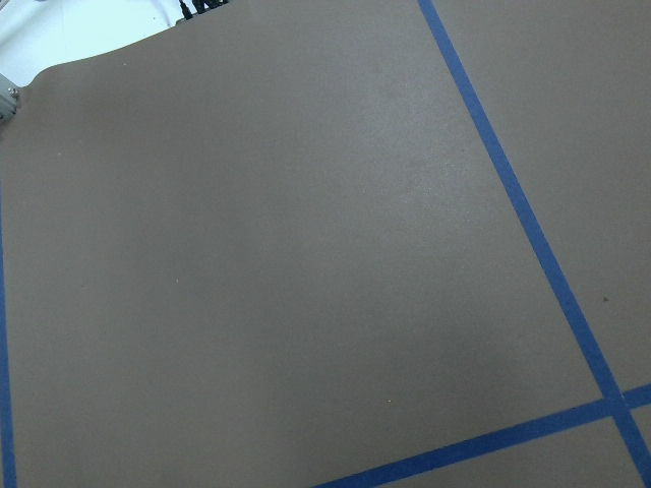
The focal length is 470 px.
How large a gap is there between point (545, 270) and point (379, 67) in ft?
0.647

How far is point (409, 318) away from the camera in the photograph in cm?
30.7

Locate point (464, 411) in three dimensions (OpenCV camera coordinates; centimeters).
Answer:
(8.4, 10.3, 28.4)

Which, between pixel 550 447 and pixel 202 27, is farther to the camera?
pixel 202 27

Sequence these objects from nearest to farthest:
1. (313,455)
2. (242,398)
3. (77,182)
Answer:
(313,455), (242,398), (77,182)

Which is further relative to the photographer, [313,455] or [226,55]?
[226,55]

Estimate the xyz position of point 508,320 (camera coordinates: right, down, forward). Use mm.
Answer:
(114, 49, 295)

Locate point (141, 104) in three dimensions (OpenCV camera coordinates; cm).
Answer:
(-16.0, -12.0, 40.8)

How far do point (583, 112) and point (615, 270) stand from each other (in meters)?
0.114

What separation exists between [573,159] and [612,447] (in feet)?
0.593

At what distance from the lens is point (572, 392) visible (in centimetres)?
27.5

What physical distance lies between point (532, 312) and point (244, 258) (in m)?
0.198

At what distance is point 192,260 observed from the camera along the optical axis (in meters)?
0.353

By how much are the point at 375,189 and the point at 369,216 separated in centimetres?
2.1

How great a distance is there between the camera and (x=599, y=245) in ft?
0.975

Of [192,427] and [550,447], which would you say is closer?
[550,447]

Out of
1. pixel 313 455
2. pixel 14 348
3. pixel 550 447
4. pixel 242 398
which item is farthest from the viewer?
pixel 14 348

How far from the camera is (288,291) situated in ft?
1.083

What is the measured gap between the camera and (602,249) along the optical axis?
11.66 inches

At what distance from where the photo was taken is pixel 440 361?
29.6cm

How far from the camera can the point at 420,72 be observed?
361mm

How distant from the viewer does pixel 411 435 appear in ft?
0.939

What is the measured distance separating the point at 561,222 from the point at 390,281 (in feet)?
0.387
